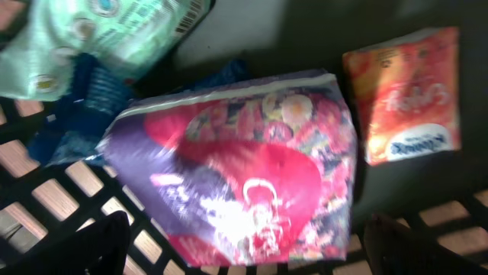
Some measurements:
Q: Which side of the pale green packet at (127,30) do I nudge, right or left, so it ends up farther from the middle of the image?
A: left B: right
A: B: right
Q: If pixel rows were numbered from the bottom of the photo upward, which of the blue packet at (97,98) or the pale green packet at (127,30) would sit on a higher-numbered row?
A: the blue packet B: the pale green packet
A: B: the pale green packet
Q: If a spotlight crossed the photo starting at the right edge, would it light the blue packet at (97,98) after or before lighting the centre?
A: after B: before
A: A: after
